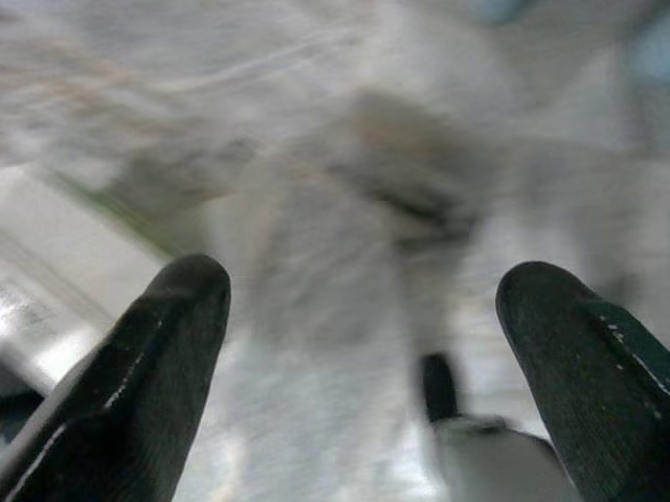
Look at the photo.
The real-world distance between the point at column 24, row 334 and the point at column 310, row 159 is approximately 48.8 centimetres.
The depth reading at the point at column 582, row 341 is 7.2 centimetres.
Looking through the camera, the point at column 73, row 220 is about 53.6 centimetres away.
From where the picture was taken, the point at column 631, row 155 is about 76.1 centimetres away.
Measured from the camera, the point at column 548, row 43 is 78.1 centimetres away.
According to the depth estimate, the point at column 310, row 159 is 75.5 centimetres from the camera.
